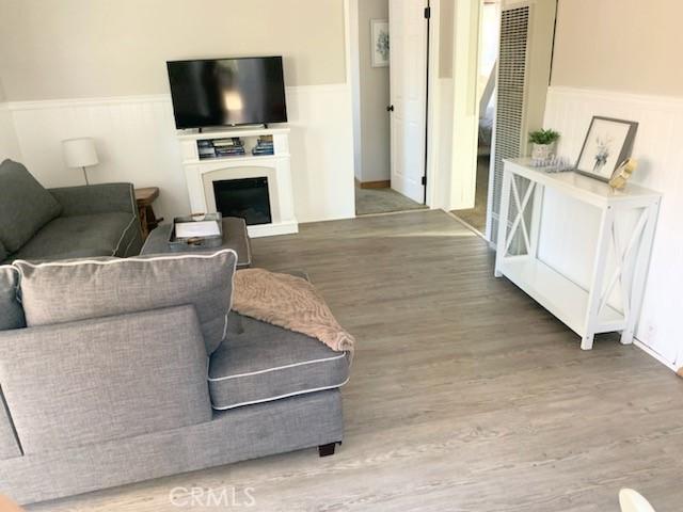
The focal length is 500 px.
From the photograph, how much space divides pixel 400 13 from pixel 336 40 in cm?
111

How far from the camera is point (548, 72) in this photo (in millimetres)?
3201

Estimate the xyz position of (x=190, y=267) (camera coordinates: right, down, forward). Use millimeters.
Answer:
(-477, 35, 1570)

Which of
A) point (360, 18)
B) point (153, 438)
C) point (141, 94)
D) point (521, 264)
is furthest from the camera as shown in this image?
point (360, 18)

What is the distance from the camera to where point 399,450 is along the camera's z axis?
2016 millimetres

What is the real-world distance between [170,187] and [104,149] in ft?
2.10

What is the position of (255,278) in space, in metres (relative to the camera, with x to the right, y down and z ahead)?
(-0.41, 0.11, 2.37)

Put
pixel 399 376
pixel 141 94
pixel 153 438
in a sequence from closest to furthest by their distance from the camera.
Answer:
pixel 153 438
pixel 399 376
pixel 141 94

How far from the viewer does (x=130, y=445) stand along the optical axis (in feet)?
5.69

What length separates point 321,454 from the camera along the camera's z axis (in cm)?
199

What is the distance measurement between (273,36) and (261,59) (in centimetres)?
29

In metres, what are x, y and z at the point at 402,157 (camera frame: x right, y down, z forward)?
(0.70, -1.12, 5.64)

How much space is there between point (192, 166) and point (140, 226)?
0.69m

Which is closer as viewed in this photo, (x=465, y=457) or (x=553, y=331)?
(x=465, y=457)

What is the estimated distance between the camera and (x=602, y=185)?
8.59 feet

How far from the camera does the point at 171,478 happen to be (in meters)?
1.92

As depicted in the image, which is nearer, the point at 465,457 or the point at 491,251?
the point at 465,457

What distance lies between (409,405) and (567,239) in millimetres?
1661

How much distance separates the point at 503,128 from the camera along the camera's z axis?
368 cm

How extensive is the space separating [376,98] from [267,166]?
2099 mm

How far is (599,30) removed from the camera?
2730mm

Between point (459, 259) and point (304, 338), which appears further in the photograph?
point (459, 259)

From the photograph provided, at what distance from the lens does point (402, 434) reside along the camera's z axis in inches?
82.7
